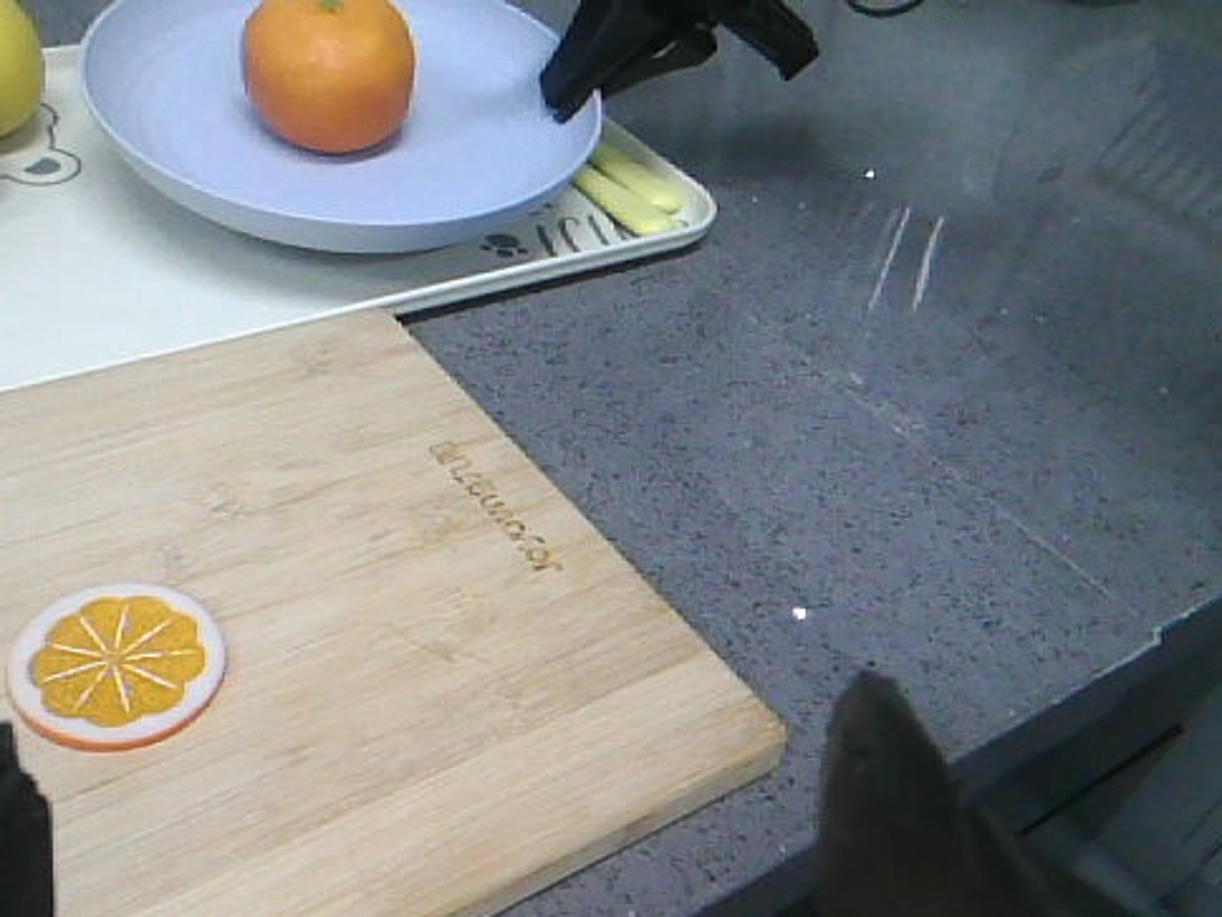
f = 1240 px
Q: One statement says the white tray at column 69, row 271 is right of the image centre; another says it is left. Which should be rejected, the second or the first?
A: the first
Q: Turn this picture through a full turn: is the white tray at column 69, row 271 then on the right or left of it?
A: left
